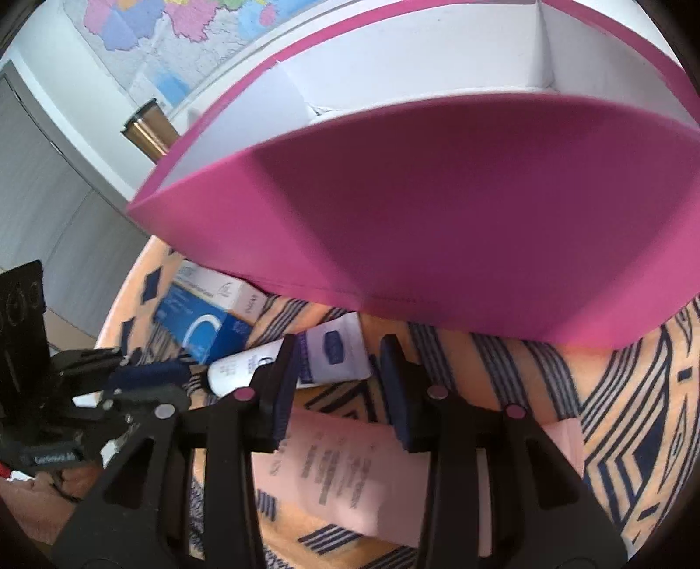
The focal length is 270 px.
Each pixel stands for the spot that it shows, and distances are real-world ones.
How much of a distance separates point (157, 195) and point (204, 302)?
0.096m

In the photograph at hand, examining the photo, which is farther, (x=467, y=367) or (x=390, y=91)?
(x=390, y=91)

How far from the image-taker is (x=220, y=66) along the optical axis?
0.308 metres

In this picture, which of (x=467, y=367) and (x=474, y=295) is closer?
(x=474, y=295)

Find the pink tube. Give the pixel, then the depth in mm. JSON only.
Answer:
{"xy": [350, 477], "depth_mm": 76}

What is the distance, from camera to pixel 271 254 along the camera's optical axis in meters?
0.105

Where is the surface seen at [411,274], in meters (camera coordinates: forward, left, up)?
(0.077, -0.021, 0.000)

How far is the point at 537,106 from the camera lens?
2.2 cm

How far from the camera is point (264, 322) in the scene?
0.551 ft

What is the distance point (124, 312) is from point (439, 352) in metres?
0.422

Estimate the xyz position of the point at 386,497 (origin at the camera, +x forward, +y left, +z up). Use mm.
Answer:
(68, -16, -76)

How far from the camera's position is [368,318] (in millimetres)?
137

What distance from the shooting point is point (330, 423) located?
0.097 m

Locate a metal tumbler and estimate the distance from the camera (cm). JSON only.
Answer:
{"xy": [148, 131], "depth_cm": 31.9}

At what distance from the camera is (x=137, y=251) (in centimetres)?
109.9

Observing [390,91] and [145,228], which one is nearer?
[145,228]

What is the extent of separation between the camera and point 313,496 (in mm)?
75

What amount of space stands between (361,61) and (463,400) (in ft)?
0.947

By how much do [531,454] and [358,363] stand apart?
8.8 cm
